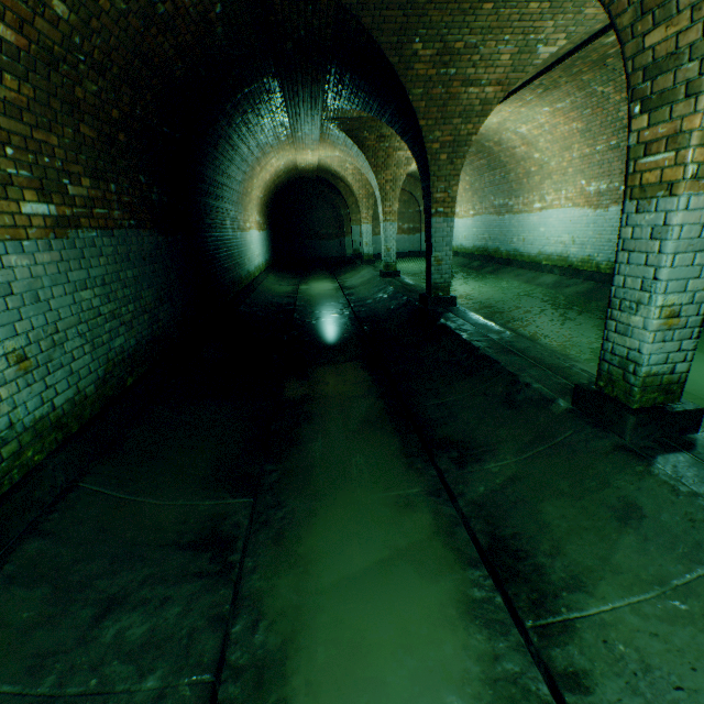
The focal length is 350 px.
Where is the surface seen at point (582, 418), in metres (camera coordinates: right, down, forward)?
(2.07, 0.60, 3.15)

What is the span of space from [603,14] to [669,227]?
4.74 meters

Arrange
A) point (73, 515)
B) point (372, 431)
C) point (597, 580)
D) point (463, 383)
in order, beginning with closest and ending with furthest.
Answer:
1. point (597, 580)
2. point (73, 515)
3. point (372, 431)
4. point (463, 383)

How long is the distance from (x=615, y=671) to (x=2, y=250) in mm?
4391

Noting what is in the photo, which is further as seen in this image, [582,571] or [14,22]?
[14,22]

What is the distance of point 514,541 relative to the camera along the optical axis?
7.87ft

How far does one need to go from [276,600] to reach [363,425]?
2.15 meters

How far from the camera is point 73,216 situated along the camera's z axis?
320 centimetres

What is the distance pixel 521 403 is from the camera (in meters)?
3.71

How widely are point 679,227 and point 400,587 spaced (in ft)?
9.88

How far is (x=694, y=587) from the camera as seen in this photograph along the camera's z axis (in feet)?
6.21

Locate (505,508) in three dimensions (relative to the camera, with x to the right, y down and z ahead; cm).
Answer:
(116, 119, 267)

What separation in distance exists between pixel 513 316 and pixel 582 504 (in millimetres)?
6502

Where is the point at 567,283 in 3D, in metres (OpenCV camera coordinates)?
(6.06, -1.94, 9.92)

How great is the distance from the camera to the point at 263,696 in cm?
179

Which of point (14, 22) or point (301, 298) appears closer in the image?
point (14, 22)

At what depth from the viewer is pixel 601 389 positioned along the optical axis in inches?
123

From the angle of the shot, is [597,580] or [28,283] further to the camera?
[28,283]

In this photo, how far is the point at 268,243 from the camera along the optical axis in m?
17.9

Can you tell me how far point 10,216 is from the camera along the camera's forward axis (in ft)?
8.30

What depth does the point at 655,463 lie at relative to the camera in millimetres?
2541

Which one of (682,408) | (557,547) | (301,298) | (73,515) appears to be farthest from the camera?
(301,298)

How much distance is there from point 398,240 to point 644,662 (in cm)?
2184
